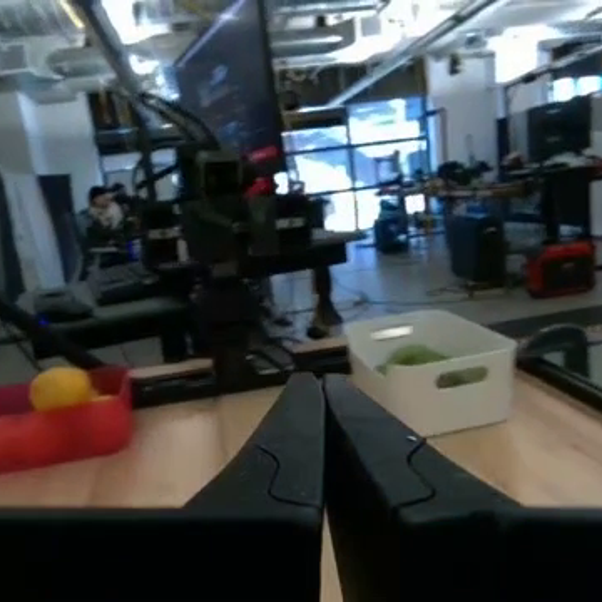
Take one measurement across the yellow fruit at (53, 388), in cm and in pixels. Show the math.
True size ~ 6.5 cm
Endpoints: (30, 393), (91, 381)
Size in the image = sqrt((91 - 30)**2 + (393 - 381)**2) = 62 px
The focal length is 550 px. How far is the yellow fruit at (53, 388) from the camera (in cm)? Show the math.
Depth = focal length * true size / size in the image = 550 * 6.5 / 62 = 57.7 cm
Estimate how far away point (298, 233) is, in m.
0.612
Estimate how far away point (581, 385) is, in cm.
59.9
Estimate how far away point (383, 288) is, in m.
4.451
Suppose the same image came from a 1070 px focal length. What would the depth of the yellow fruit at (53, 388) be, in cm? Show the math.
Depth = focal length * true size / size in the image = 1070 * 6.5 / 62 = 112.2 cm
